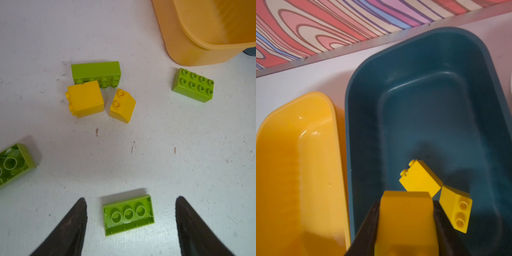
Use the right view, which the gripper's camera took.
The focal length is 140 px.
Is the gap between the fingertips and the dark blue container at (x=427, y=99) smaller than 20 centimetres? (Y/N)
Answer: Y
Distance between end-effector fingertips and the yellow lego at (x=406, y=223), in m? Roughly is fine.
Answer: Roughly 0.02 metres
